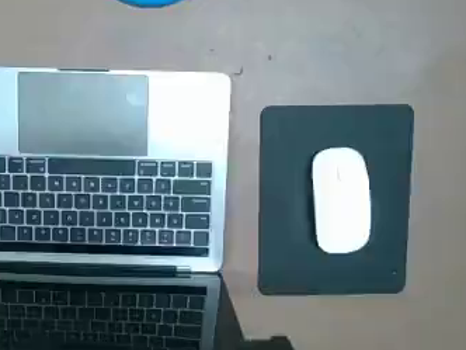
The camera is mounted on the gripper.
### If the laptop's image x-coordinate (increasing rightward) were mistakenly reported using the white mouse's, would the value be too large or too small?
too large

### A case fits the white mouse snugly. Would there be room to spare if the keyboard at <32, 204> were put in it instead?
no

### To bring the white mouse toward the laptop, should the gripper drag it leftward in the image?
yes

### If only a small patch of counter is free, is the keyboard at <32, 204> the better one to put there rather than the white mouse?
no

